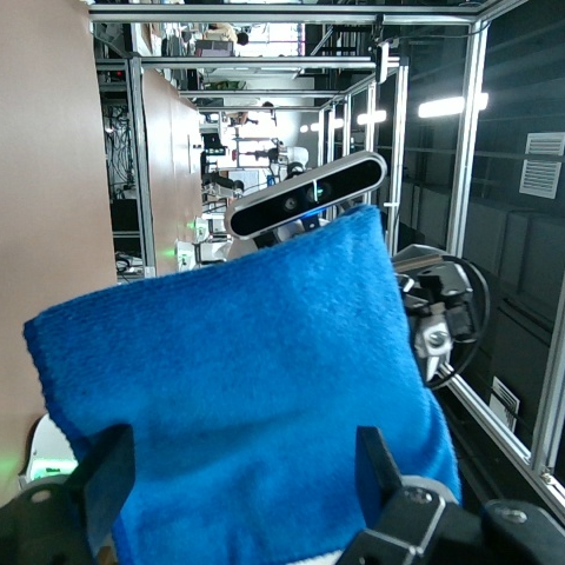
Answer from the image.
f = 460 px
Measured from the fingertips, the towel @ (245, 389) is 0.027 metres away.
